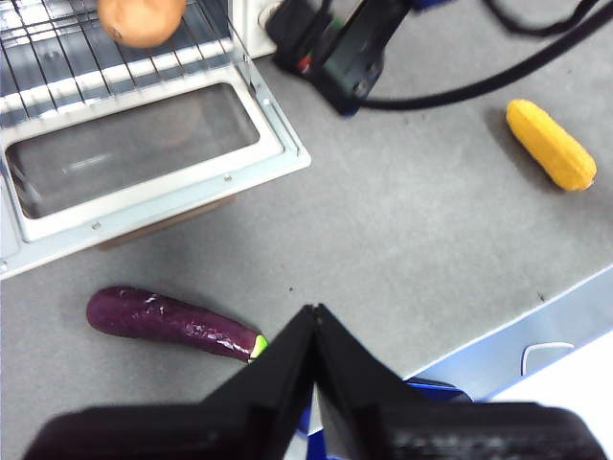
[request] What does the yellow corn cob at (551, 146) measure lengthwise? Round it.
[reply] 14 centimetres.
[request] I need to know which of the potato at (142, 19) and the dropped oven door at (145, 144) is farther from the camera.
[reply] The dropped oven door.
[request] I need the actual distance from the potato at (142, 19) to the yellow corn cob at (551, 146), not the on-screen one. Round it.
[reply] 45 centimetres.
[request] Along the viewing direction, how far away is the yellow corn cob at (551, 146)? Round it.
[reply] 51 centimetres.
